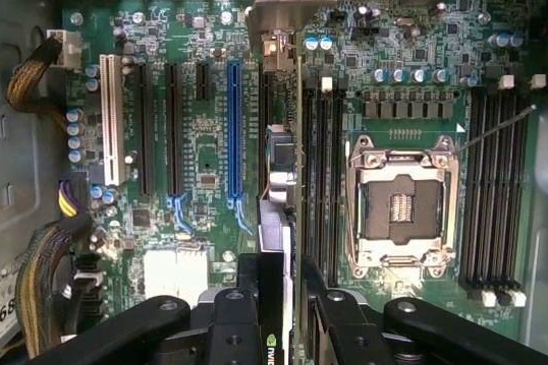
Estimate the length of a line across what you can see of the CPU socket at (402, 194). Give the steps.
True size ~ 8.3 cm
Edge pixels: (402, 149), (402, 266)
Size in pixels = 266 - 149 = 117 px
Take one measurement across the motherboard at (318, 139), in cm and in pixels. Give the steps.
True size ~ 30.9 cm
Edge pixels: (69, 125), (529, 152)
Size in pixels = sqrt((529 - 69)**2 + (152 - 125)**2) = 461 px
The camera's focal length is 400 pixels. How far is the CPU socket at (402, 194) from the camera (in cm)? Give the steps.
Distance = focal length * true size / size in pixels = 400 * 8.3 / 117 = 28.4 cm
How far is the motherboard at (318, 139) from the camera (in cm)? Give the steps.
Distance = focal length * true size / size in pixels = 400 * 30.9 / 461 = 26.8 cm
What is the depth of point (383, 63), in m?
0.266
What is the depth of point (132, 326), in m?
0.096
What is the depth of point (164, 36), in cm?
26.6
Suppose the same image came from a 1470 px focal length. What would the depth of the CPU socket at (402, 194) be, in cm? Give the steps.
Distance = focal length * true size / size in pixels = 1470 * 8.3 / 117 = 104.3 cm
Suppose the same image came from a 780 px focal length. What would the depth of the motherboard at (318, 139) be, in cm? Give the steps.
Distance = focal length * true size / size in pixels = 780 * 30.9 / 461 = 52.3 cm
